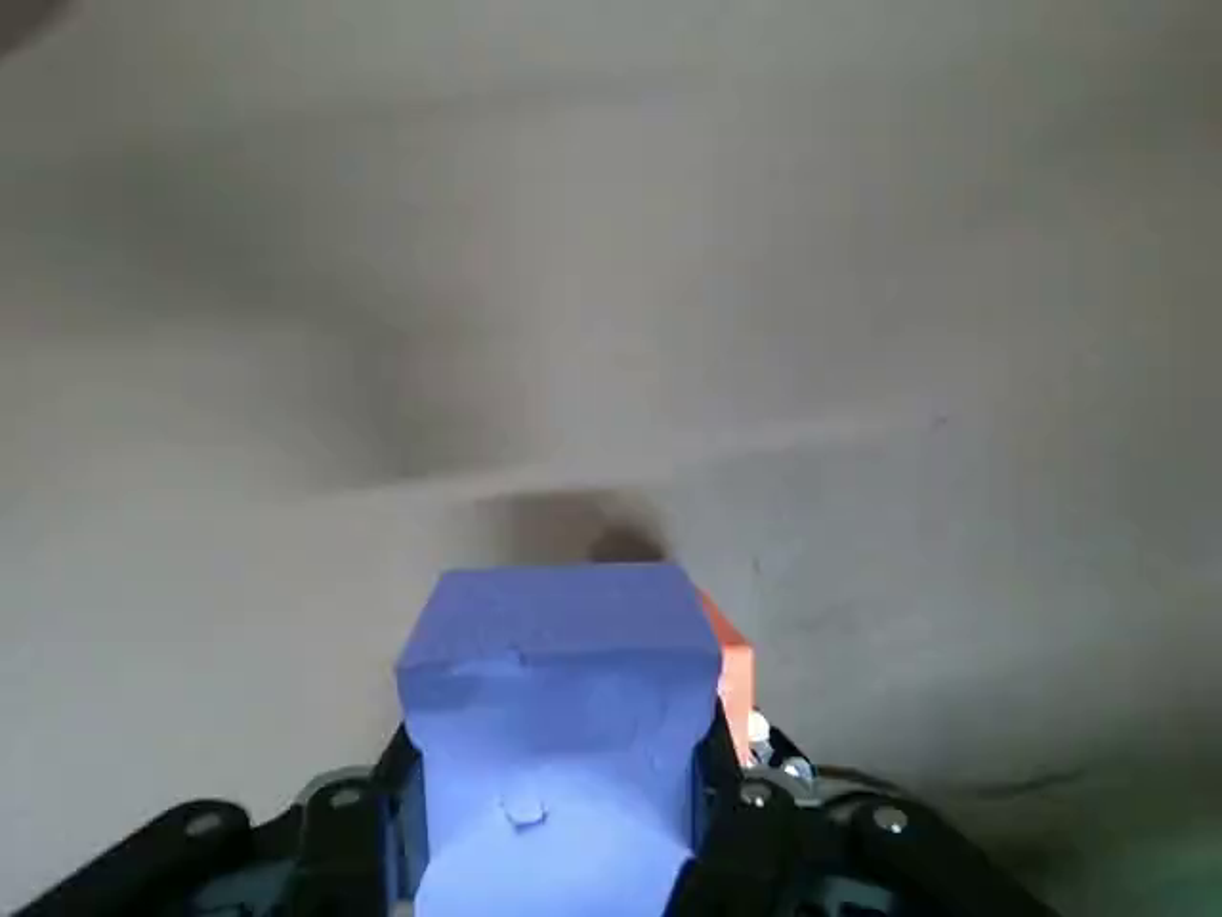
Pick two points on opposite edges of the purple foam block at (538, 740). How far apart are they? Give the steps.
Real size ≈ 5.0 cm
Edge pixels: (413, 740), (697, 740)
Size in pixels = 697 − 413 = 284 px
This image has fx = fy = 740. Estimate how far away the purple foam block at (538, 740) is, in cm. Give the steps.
Depth = focal length × real size ÷ size in pixels = 740 × 5.0 ÷ 284 = 13.0 cm
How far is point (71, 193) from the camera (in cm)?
26.0
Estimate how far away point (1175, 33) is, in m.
0.319
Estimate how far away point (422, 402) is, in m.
0.291
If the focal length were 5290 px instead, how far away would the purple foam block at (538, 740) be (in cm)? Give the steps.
Depth = focal length × real size ÷ size in pixels = 5290 × 5.0 ÷ 284 = 93.1 cm
